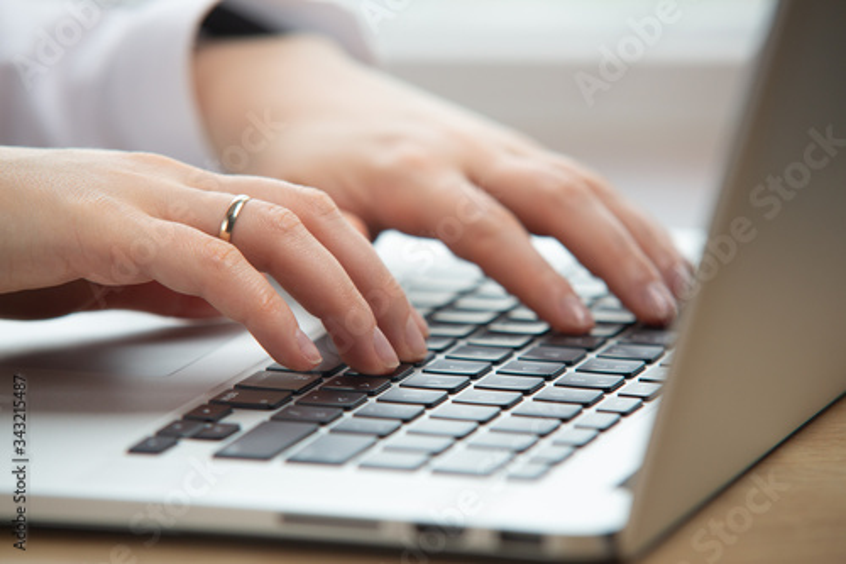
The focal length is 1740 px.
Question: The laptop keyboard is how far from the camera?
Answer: 52 centimeters.

